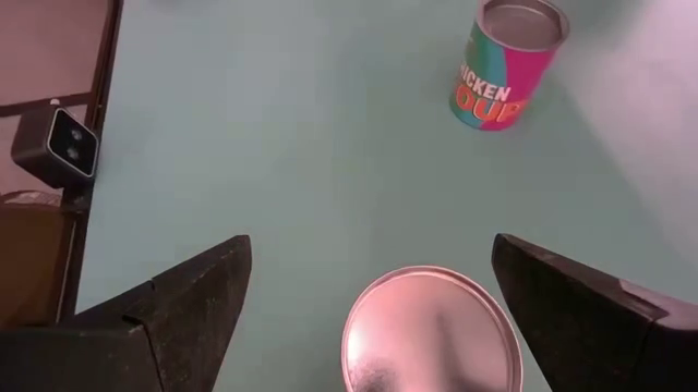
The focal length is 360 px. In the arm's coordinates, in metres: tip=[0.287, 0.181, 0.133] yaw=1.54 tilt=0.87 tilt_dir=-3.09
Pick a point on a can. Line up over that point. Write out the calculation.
Can: at (429, 333)
Going straight down, the gripper lands at: (382, 292)
Error right in the picture ~ 0.019 m
Error up in the picture ~ -0.016 m
Picture right, in the arm's axes = (cos(yaw), sin(yaw)) = (cos(1.54), sin(1.54)) = (0.031, 1.000)
Picture up, in the arm's axes = (-sin(yaw), cos(yaw)) = (-1.000, 0.031)
Move = error right * picture right + error up * picture up = 0.019 * (0.031, 1.000) + (-0.016) * (-1.000, 0.031) = (0.017, 0.019) m
Goal = tip + move = (0.287, 0.181) + (0.017, 0.019) = (0.304, 0.200) m
Distance to move = sqrt(0.017**2 + 0.019**2) = 0.025 m
Lined up to begin with (within 0.02 m)? 0.025 >= 0.02, so no
